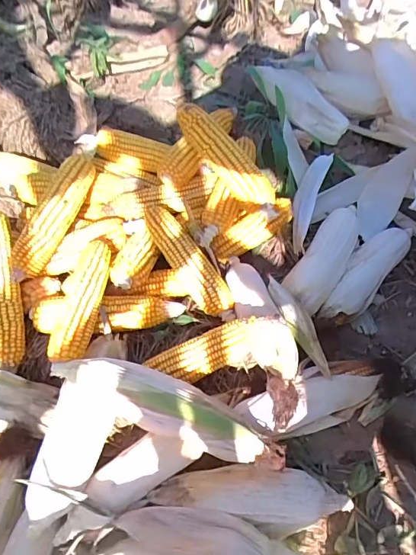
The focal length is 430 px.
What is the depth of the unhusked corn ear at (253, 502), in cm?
50.7
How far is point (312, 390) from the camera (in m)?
0.521
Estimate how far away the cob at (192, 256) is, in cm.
60.3
